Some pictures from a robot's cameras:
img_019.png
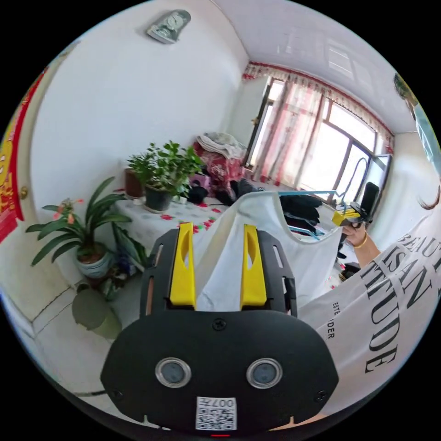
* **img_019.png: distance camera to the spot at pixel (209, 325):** 4.5 centimetres
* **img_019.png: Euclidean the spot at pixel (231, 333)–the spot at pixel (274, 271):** 4.8 centimetres
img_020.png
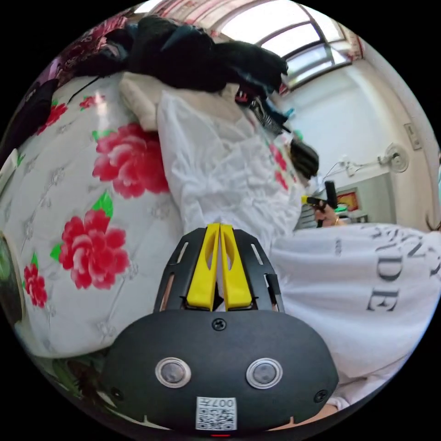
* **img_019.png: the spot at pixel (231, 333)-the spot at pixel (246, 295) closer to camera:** The spot at pixel (231, 333)
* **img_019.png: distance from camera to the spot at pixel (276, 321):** 4.6 centimetres
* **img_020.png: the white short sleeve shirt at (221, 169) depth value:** 32.3 centimetres
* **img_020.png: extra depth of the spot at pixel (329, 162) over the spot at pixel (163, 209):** 129.9 centimetres
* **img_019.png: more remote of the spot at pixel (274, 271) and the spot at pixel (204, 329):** The spot at pixel (274, 271)
